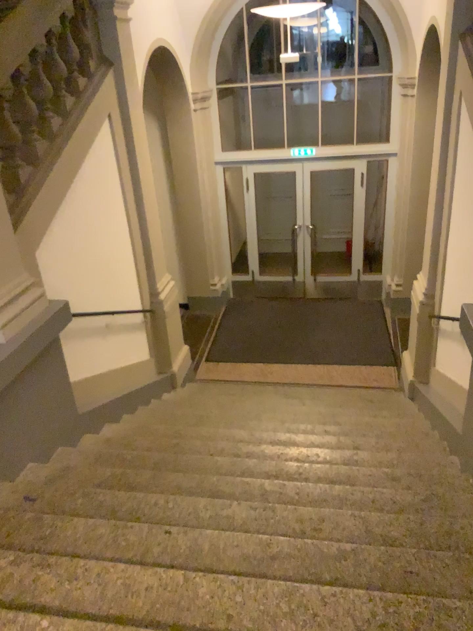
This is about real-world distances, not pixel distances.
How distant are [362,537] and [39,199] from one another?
2907 millimetres

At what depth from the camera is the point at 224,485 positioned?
2.97m

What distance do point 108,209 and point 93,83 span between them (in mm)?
1063

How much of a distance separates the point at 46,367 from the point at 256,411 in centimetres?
206

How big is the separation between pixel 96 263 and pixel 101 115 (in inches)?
50.7

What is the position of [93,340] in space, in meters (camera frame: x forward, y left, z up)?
(4.43, 1.19, -0.27)

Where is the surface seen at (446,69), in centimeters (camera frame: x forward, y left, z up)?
(435, -174, 198)

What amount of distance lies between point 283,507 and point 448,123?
3492 millimetres

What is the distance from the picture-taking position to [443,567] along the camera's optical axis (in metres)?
2.05

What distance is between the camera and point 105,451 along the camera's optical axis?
3592 millimetres

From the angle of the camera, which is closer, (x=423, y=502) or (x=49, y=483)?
(x=423, y=502)

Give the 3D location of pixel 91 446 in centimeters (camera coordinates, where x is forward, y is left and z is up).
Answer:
(372, 102, -97)

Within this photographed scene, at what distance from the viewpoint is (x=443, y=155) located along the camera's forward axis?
458 centimetres

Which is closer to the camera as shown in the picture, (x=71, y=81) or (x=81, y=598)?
(x=81, y=598)

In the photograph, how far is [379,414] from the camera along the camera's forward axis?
4.72m

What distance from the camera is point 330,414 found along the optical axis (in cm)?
471

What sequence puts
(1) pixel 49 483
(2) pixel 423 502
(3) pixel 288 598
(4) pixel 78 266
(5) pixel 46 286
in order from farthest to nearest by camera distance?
(4) pixel 78 266 → (5) pixel 46 286 → (1) pixel 49 483 → (2) pixel 423 502 → (3) pixel 288 598

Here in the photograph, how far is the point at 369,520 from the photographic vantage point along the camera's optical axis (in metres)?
2.50

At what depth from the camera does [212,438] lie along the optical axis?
154 inches

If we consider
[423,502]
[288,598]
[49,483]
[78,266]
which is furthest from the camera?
[78,266]

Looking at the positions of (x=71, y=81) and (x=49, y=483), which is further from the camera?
(x=71, y=81)

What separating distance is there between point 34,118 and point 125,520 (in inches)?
111

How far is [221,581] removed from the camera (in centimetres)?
192
